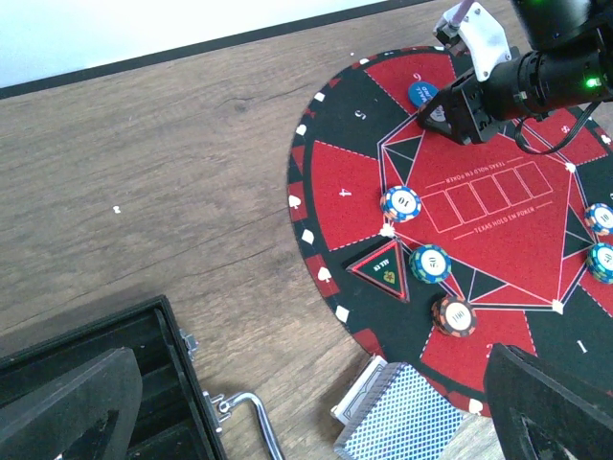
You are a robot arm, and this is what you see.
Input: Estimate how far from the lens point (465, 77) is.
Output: 39.2 cm from the camera.
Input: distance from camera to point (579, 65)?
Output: Point (579, 65) sits about 30.2 cm away.
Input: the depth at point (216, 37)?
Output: Roughly 47.3 cm from the viewpoint.
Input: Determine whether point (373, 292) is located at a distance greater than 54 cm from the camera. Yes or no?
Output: No
